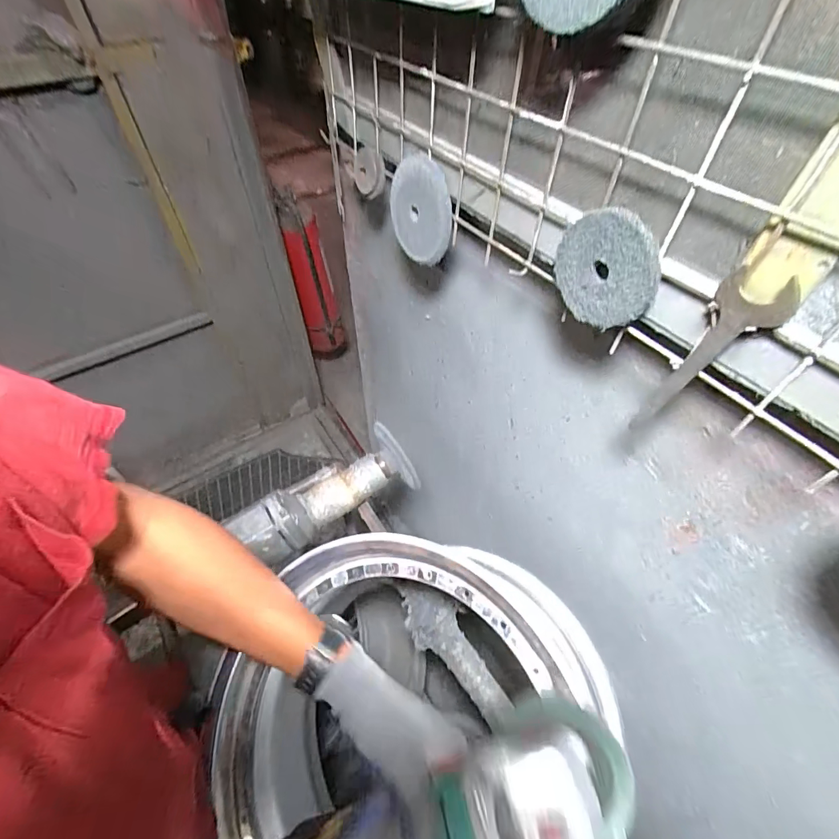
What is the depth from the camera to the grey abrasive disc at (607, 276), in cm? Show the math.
Edge pixels: (607, 207), (607, 330)
Real size across the view: about 9.7 cm
Size in the image = 330 - 207 = 123 px
Focal length: about 420 px
Depth = focal length * real size / size in the image = 420 * 9.7 / 123 = 33.1 cm
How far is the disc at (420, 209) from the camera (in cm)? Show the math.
Edge pixels: (412, 152), (429, 267)
Real size across the view: about 13.5 cm
Size in the image = sqrt((429 - 412)^2 + (267 - 152)^2) = 116 px
Depth = focal length * real size / size in the image = 420 * 13.5 / 116 = 48.9 cm
